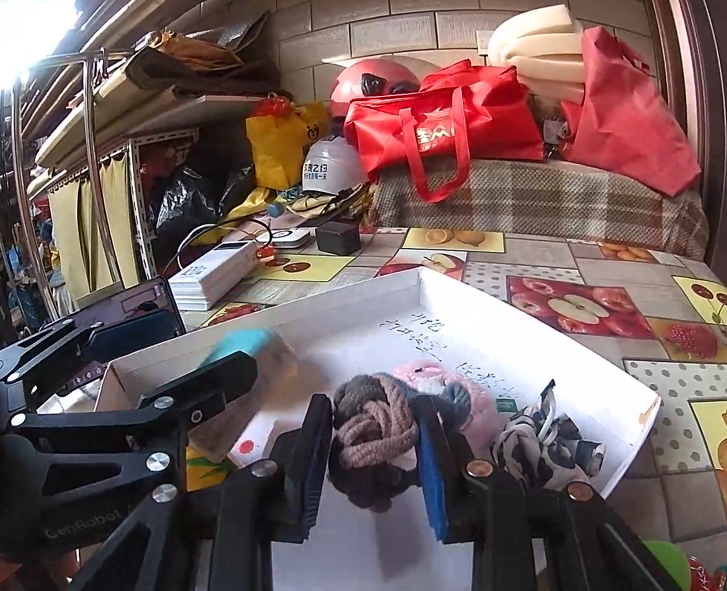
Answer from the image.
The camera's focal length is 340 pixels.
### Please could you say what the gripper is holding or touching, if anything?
It appears to be holding a bundle of soft brown and dark grey fabric between its jaws.

### Along the viewing direction, how far away is the pink plush seen at x=478, y=400? A rough figure will do. Spell it out.
one hundred fifty-nine millimetres

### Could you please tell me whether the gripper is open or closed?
Partly open, around an object

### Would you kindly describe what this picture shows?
A black robotic gripper works over a shallow white box of small soft items on a table with a fruit-patterned cover, with red bags, a helmet and shelves in the background.

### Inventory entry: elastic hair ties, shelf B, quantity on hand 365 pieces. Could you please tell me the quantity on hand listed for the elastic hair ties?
365 pieces

